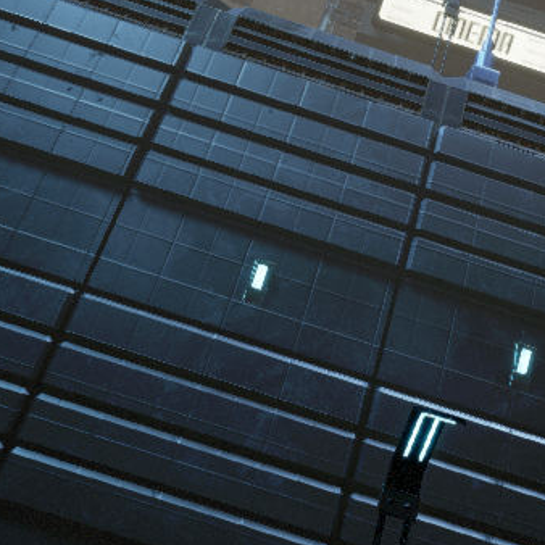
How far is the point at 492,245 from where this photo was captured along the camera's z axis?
1079 cm

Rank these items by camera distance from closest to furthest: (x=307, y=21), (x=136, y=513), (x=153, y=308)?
(x=136, y=513) → (x=153, y=308) → (x=307, y=21)

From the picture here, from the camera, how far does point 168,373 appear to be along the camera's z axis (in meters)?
10.4

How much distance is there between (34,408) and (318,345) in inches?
206

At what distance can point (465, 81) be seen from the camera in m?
12.5

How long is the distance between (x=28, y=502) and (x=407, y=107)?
11060 millimetres

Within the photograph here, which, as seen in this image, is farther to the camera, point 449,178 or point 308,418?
point 449,178

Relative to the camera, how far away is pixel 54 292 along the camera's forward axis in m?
10.4

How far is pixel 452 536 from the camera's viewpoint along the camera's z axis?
9.82 meters

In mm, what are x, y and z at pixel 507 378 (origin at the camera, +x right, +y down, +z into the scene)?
(4815, 2098, 10528)

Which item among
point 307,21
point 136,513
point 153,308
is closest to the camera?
point 136,513

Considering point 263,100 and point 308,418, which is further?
point 263,100

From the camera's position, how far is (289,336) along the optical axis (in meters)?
10.6

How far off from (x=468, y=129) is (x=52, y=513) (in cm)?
1139

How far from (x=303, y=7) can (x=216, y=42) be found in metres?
50.9

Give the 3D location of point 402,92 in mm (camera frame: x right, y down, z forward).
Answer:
(3176, -4402, 11861)

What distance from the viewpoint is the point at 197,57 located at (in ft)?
37.4

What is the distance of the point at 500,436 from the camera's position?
10.1 metres

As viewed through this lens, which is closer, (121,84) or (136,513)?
(136,513)

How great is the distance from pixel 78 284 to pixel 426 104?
8.76 m

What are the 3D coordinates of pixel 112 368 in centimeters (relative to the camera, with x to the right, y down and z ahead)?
(-291, 168, 1019)

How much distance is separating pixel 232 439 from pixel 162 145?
602 centimetres

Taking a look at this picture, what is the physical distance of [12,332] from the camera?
33.6ft
